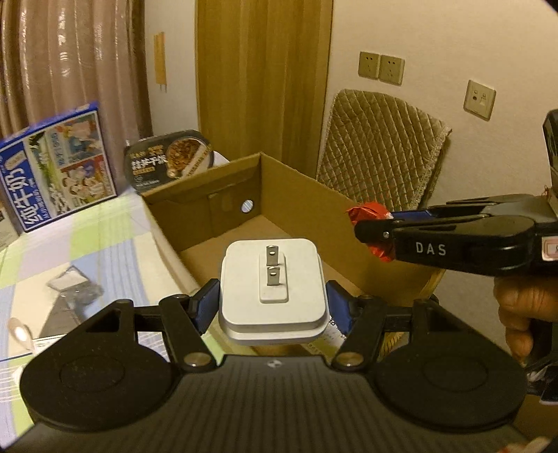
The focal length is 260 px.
Work out how much farther the point at (85, 79) lies from the camera than the point at (251, 215) does. -> 43.7 cm
Work out how much farther the point at (178, 58) lies from the camera than the point at (298, 283) does. -> 53.3 cm
Work out how much farther the point at (481, 290) lies from the camera than the point at (313, 314) does. -> 50.1 cm
The point at (206, 99) is how far from the point at (481, 290)? -> 102.7 cm
Please tell me the depth of the point at (206, 99) as seen from the camera. -> 65.3 cm
Kindly provide the distance between the point at (251, 215) and the point at (178, 58). -> 59.5 cm
